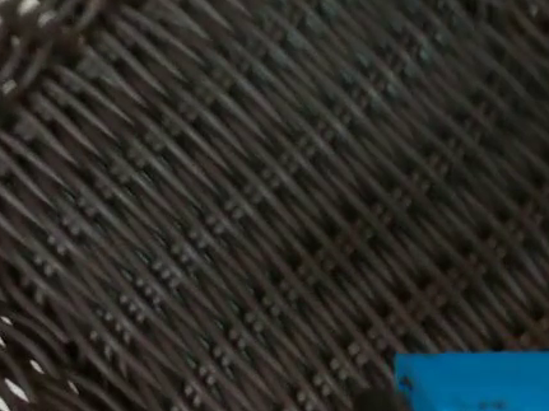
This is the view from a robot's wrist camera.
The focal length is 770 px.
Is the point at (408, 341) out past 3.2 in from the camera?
Yes
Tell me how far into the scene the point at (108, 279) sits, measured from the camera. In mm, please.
180
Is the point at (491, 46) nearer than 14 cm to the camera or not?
No
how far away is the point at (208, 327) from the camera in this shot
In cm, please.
18
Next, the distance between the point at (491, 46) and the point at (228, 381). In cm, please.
10
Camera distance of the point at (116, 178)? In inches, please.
7
